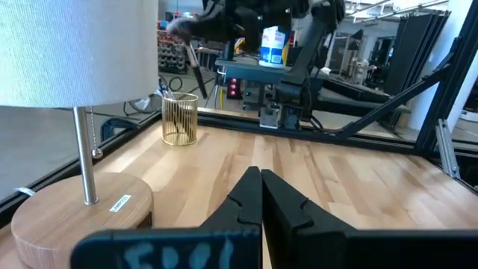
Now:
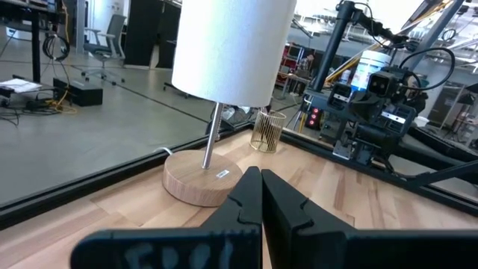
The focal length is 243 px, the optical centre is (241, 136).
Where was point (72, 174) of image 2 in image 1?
out of view
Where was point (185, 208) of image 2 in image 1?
out of view
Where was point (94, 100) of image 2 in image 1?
out of view
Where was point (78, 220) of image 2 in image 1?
out of view
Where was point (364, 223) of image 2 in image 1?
hidden
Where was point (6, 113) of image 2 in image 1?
out of view
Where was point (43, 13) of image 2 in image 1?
out of view
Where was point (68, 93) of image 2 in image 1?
out of view
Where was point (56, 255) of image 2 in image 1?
out of view
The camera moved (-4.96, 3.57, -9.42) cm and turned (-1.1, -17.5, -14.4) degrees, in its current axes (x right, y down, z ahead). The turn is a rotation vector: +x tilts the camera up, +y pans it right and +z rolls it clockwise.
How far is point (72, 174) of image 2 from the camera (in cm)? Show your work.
In image 1: out of view, so can't triangulate
Depth ≈ 168.6 cm
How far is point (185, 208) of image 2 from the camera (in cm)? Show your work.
In image 1: out of view, so can't triangulate
Depth ≈ 30.4 cm
